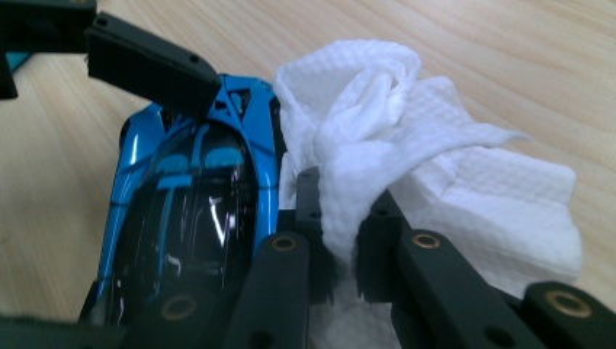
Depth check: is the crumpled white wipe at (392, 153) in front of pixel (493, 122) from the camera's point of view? yes
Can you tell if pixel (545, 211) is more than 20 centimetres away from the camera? no
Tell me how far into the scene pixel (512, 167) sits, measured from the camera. 0.094 metres
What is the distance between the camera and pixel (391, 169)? 0.075 metres
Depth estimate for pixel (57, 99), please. 0.177 metres
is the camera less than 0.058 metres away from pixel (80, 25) no
